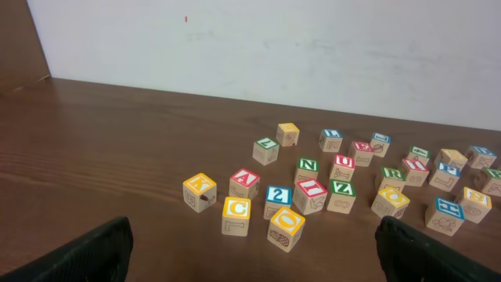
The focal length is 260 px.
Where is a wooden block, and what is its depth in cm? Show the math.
Location: (444, 215)
Edge pixels: (438, 231), (450, 201)
Span in the image = √((450 − 438)² + (231 − 201)²) = 32 px
True span ≈ 4.1 cm
Depth = focal length × true span / span in the image = 260 × 4.1 / 32 = 33.3 cm
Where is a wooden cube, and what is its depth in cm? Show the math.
Location: (310, 192)
Edge pixels: (309, 179), (309, 213)
Span in the image = 213 − 179 = 34 px
True span ≈ 4.2 cm
Depth = focal length × true span / span in the image = 260 × 4.2 / 34 = 32.1 cm
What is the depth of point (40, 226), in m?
0.270
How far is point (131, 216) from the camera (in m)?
0.294
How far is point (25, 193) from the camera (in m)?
0.307
